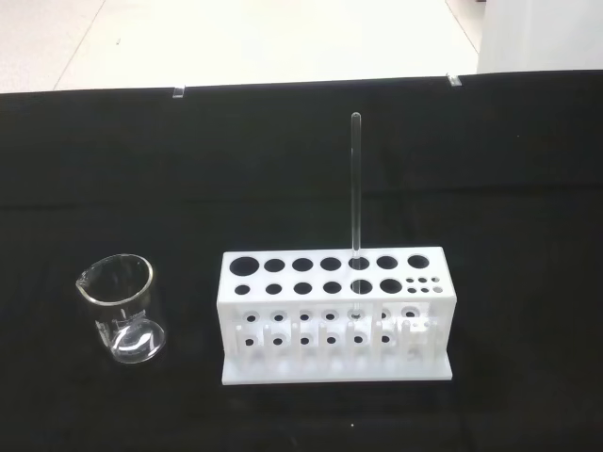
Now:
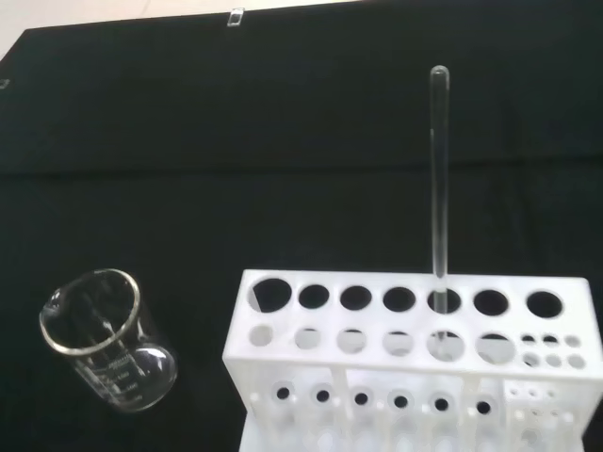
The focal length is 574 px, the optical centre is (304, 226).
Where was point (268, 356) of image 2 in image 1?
[247, 300]
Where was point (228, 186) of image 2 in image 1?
[189, 212]
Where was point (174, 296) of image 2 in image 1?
[157, 287]
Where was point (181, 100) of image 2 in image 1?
[141, 151]
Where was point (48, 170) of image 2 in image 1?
[32, 203]
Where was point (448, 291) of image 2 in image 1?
[361, 258]
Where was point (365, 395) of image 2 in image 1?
[306, 339]
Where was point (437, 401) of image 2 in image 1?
[355, 339]
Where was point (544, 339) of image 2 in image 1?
[418, 279]
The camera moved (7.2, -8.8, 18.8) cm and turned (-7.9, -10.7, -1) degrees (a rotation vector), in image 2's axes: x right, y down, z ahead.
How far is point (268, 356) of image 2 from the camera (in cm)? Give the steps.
Match in image 1: (247, 300)
Lens distortion: small
With the camera's turn undone = (247, 300) rotated by (7.9, 10.7, 1) degrees = (354, 220)
Shift in y = 220 - 356 = -136 px
Pixels from centre = 220 - 226 = -6 px
Depth = (focal length * move down - pixels from centre * move ahead) / shift = (574 * (-8.8) - (-6) * 18.8) / (-136) = (-5051.2 - (-112.8)) / (-136) = -4938.4 / (-136) = 36.3 cm
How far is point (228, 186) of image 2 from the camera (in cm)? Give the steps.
Match in image 1: (189, 212)
Lens distortion: small
With the camera's turn undone = (189, 212) rotated by (7.9, 10.7, 1) degrees = (298, 132)
Shift in x = 298 - 228 = 70 px
Pixels from centre = 298 - 304 = -6 px
Depth = (focal length * move right - pixels from centre * move ahead) / shift = (574 * 7.2 - (-6) * 18.8) / 70 = (4132.8 - (-112.8)) / 70 = 4245.6 / 70 = 60.7 cm
